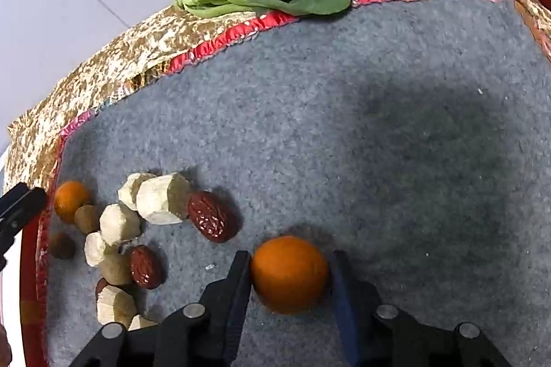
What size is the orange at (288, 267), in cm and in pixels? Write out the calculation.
Actual size: about 3.1 cm
Edges: (279, 237), (301, 311)
Apparent size = sqrt((301 - 279)^2 + (311 - 237)^2) = 77 px
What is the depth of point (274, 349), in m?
0.111
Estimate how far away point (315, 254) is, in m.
0.107
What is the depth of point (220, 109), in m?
0.150
